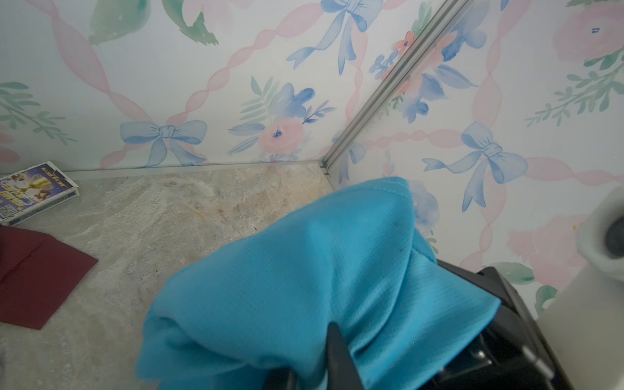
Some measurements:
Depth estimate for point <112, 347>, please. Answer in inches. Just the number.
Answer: 12.4
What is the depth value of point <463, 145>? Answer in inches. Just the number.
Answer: 22.1
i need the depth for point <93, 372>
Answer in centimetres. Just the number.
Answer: 29.5
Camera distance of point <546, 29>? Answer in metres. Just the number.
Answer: 0.443
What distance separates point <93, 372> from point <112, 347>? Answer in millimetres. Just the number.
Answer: 27
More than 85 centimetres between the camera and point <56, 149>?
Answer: No.
